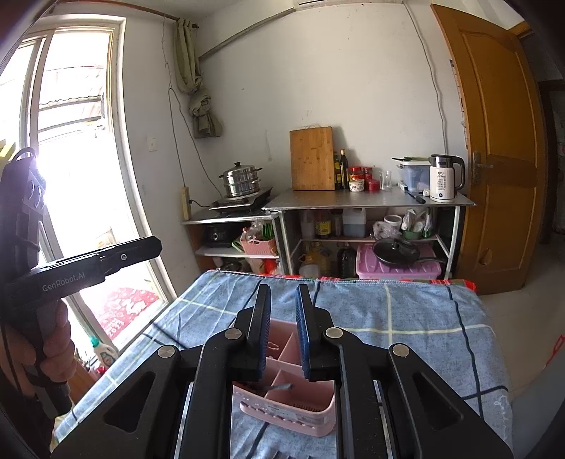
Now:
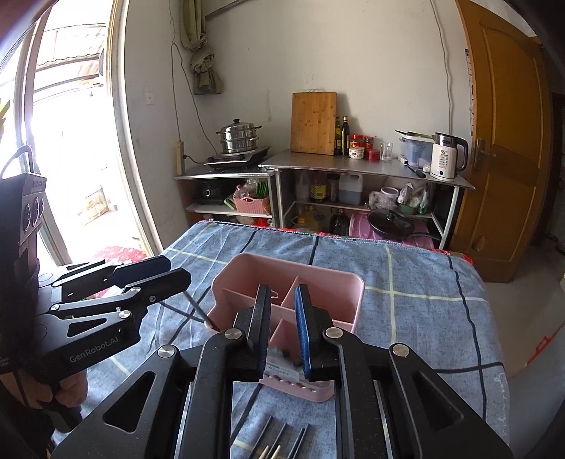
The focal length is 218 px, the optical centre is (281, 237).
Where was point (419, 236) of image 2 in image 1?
[425, 261]
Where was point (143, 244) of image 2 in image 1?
[155, 286]
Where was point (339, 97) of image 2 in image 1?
[335, 131]
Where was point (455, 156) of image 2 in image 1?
[452, 175]
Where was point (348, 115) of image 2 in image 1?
[345, 148]
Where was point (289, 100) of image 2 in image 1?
[286, 139]
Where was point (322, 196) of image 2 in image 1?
[327, 232]
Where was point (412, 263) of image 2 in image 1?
[411, 299]
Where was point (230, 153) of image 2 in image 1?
[234, 196]
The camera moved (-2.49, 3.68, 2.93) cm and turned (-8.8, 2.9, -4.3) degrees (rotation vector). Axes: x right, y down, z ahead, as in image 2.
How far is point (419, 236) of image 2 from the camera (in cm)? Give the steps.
Match in image 1: (425, 261)
Lens distortion: too large to triangulate
Depth ≈ 109.5 cm
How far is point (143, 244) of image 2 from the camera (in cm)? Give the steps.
Match in image 1: (155, 286)
Lens distortion: too large to triangulate
Depth ≈ 133.8 cm
